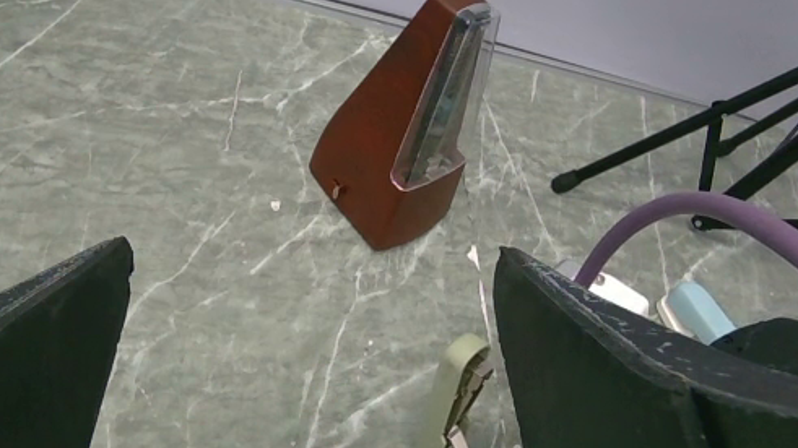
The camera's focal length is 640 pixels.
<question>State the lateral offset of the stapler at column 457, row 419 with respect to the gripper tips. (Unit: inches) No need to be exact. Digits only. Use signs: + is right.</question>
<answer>+3</answer>
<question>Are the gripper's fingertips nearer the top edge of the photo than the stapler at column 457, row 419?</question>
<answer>yes</answer>
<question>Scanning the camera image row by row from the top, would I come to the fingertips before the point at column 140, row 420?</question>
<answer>yes</answer>
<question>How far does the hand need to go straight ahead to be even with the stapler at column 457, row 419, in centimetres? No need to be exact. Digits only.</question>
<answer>6</answer>
